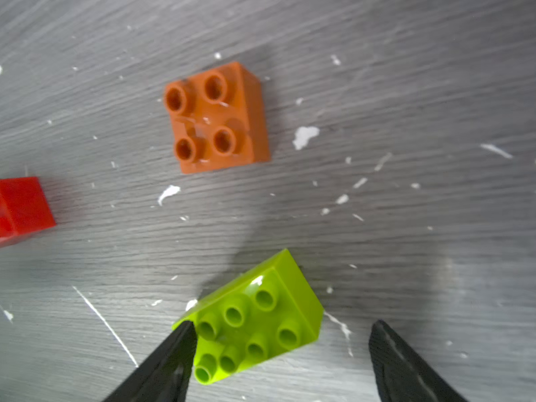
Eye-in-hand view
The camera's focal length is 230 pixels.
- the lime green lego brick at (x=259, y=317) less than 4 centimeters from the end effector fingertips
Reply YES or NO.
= YES.
